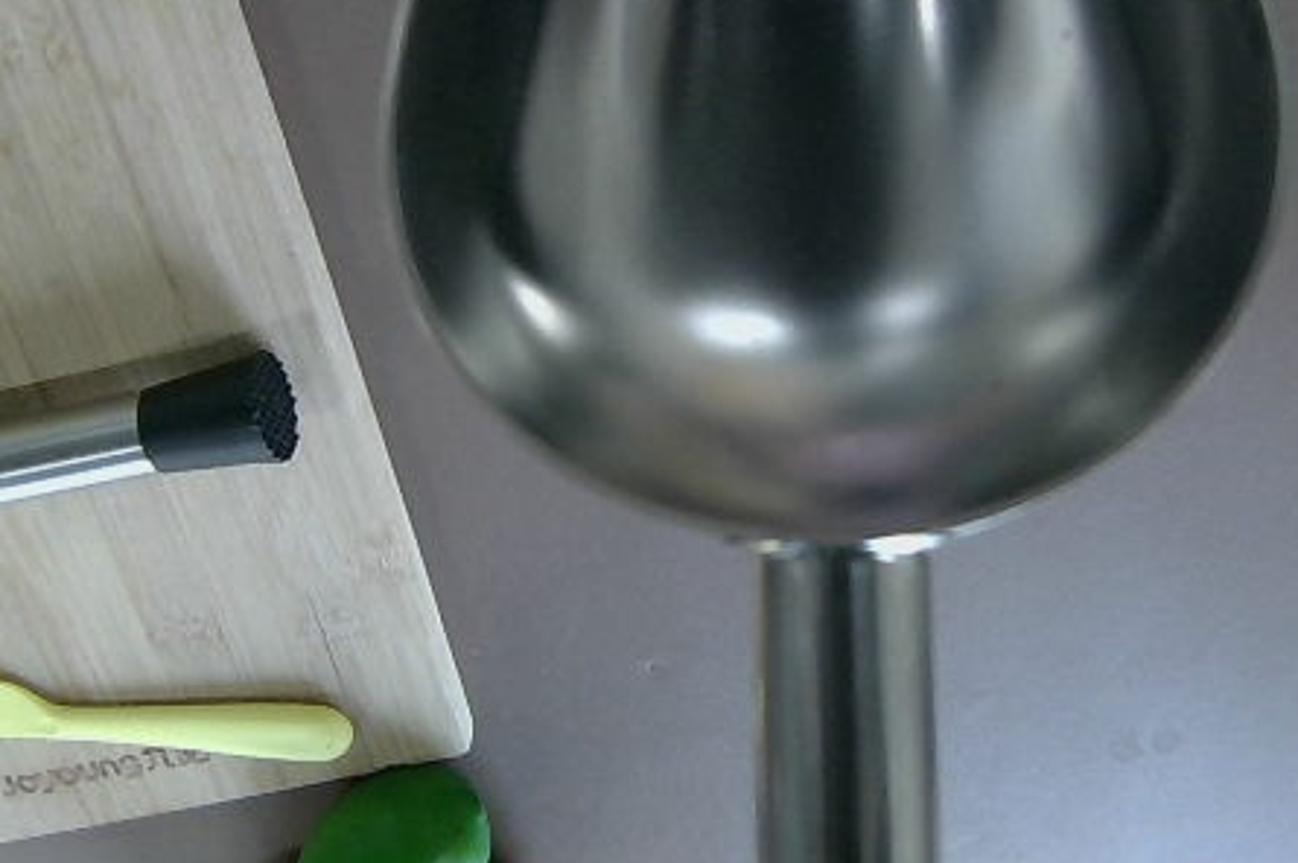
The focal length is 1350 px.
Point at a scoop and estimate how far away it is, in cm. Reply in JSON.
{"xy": [824, 65], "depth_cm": 12.2}
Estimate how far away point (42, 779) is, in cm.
44.7
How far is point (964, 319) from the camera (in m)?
0.122
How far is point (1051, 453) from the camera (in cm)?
12.9
